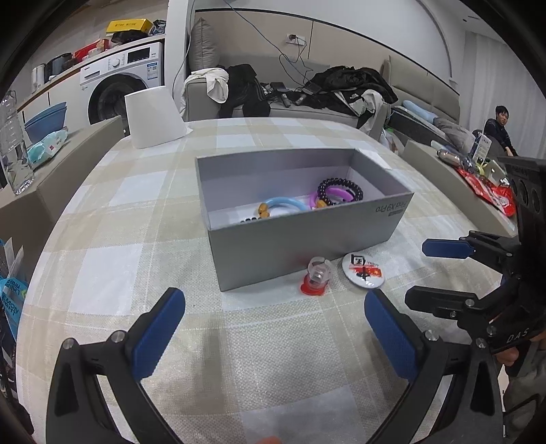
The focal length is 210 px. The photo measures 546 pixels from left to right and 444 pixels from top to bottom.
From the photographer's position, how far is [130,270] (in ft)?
0.492

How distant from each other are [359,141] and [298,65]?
1427 mm

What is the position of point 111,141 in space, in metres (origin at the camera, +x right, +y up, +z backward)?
(-0.429, 0.242, -0.394)

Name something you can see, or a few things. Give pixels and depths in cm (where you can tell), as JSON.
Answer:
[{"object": "checked cloth", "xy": [143, 219], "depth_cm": 19.6}, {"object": "round white badge", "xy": [363, 270], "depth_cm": 16.7}, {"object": "blue ring", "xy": [285, 205]}, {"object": "dark bead bracelet", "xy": [341, 186]}, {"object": "white upturned container", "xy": [154, 116], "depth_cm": 30.9}, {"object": "grey box", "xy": [300, 246], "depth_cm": 14.6}]

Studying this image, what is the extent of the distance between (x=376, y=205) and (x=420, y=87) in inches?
109.13

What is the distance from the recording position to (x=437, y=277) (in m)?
0.173

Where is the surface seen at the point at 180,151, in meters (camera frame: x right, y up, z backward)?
(-0.164, 0.143, -0.323)

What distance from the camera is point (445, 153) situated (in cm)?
33.8

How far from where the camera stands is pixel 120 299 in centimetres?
12.9

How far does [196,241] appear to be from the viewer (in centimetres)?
18.2

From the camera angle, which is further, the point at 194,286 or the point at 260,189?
the point at 260,189

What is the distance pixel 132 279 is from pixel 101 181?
0.225m

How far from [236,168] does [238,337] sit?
0.472 feet

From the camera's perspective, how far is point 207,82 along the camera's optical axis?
0.830 metres

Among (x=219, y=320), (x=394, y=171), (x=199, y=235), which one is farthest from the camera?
(x=394, y=171)

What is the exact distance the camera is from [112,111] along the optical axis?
0.888 m

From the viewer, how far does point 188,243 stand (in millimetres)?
180

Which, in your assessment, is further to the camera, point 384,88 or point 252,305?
point 384,88
